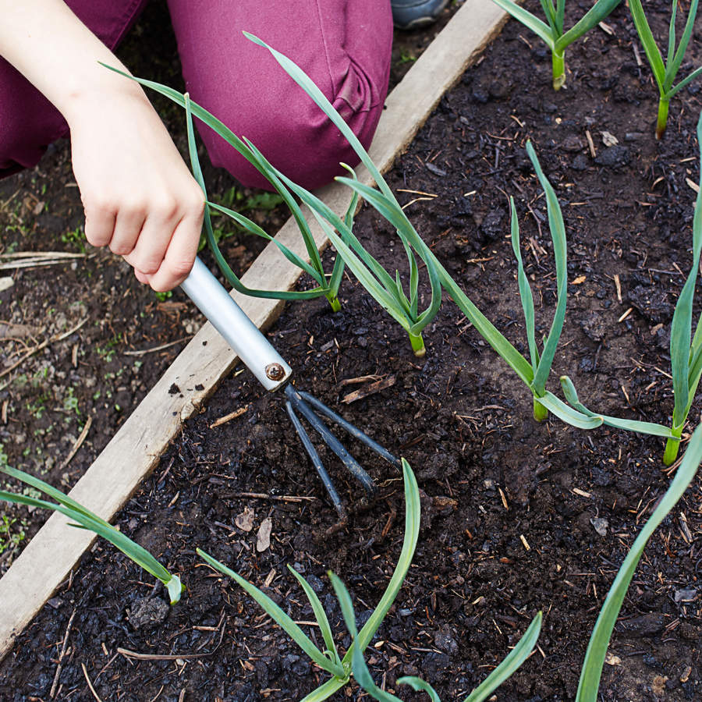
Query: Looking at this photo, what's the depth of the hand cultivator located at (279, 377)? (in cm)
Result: 61.6
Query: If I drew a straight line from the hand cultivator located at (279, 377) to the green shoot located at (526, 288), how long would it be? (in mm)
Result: 156
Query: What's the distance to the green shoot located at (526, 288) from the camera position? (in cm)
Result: 55.4
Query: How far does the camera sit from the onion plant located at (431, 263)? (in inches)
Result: 21.9
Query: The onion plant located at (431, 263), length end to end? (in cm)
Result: 27.9
